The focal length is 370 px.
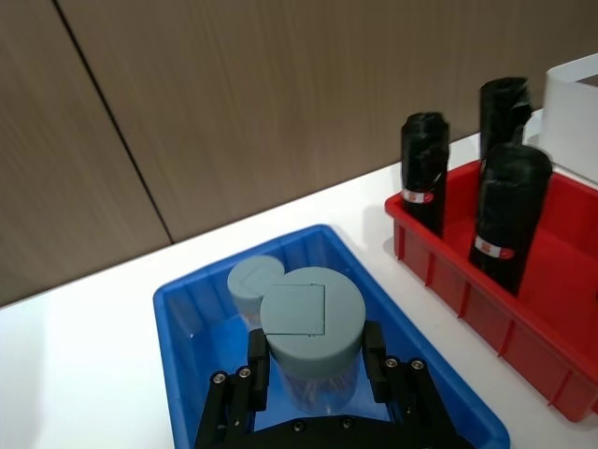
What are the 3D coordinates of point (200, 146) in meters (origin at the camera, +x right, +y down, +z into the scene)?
(-0.122, -0.089, 0.445)

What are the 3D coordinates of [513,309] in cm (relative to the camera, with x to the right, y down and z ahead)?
(15.0, 6.3, 25.9)

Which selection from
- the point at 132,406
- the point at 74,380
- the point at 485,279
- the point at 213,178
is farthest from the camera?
the point at 213,178

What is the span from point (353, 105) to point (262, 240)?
0.221 meters

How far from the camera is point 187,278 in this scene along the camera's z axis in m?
0.333

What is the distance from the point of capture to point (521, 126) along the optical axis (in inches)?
13.54

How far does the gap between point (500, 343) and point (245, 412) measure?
0.798ft

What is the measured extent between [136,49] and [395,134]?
14.34 inches

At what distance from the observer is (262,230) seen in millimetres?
492

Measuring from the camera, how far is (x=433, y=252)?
0.338 meters

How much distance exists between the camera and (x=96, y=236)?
45.0 centimetres

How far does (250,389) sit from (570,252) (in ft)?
1.250

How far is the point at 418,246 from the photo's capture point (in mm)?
365

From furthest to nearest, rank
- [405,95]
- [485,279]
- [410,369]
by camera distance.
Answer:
[405,95], [485,279], [410,369]

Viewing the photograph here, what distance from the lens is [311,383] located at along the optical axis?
17.2cm

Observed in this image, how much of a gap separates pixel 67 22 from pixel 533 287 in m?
0.504

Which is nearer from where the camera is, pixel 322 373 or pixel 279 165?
pixel 322 373

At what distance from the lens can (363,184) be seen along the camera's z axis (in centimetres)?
54.5

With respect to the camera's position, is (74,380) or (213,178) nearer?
(74,380)

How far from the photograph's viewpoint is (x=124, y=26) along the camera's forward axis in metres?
0.353

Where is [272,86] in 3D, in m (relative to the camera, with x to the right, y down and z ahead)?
(-0.035, -0.161, 0.443)

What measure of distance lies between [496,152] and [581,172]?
0.329 meters
